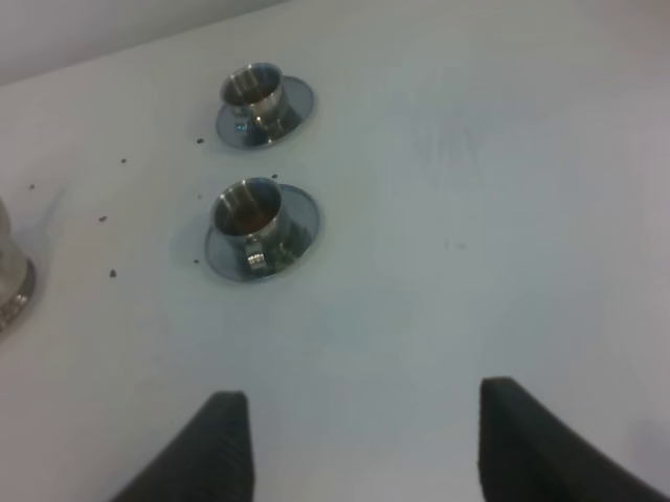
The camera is 36.5 centimeters above the table.
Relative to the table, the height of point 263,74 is 5.1 centimeters.
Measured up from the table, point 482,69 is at 0.0 centimeters.
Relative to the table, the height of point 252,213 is 3.6 centimeters.
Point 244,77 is 5.4 centimeters above the table.
